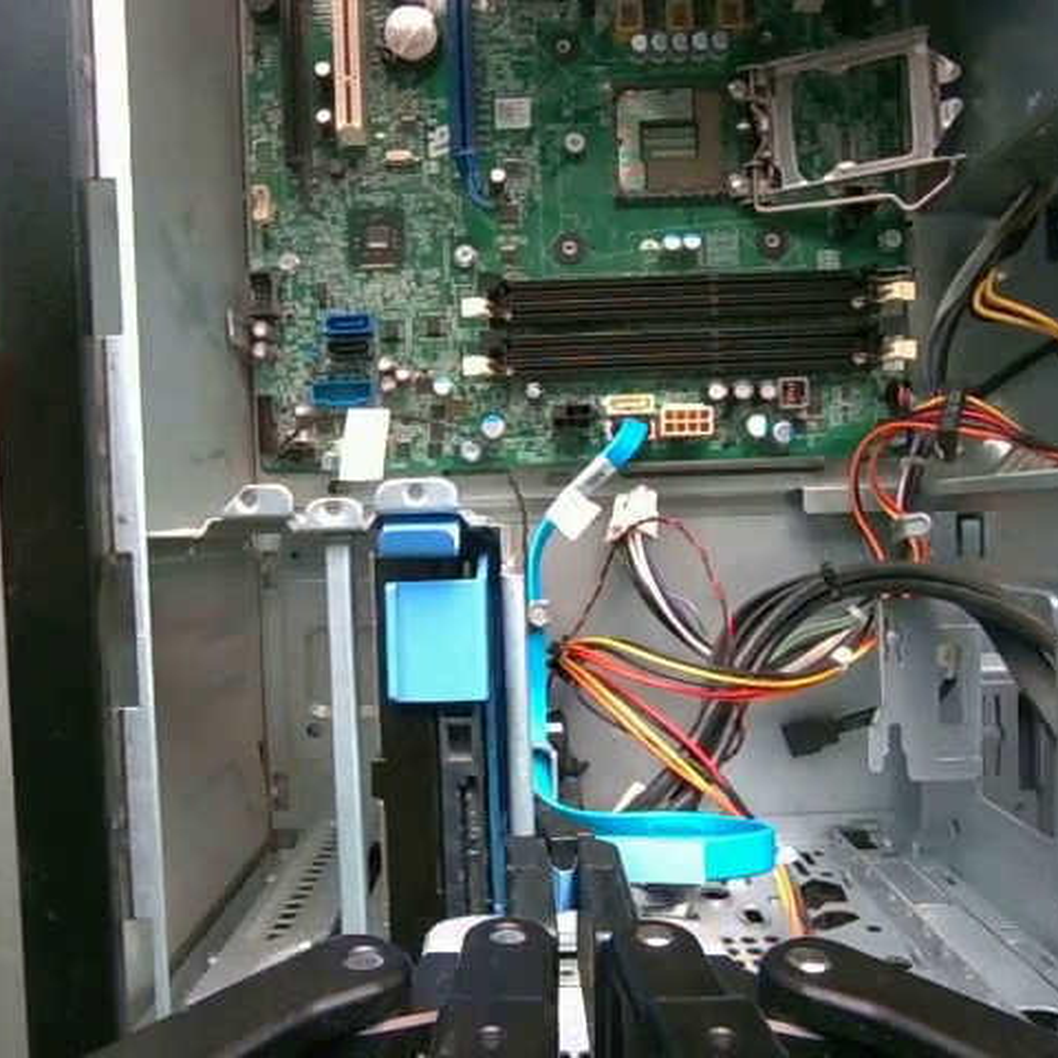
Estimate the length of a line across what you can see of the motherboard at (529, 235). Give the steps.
Physical size ≈ 24.5 cm
Opposite edges: (250, 235), (907, 235)
Size in the image = 907 − 250 = 657 px
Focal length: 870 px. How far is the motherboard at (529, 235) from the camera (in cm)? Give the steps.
Distance from the camera = focal length × physical size ÷ size in the image = 870 × 24.5 ÷ 657 = 32.4 cm
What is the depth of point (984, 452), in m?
0.308
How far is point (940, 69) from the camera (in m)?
0.294
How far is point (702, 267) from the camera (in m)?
0.323
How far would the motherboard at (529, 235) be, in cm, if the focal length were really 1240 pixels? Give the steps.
Distance from the camera = focal length × physical size ÷ size in the image = 1240 × 24.5 ÷ 657 = 46.2 cm
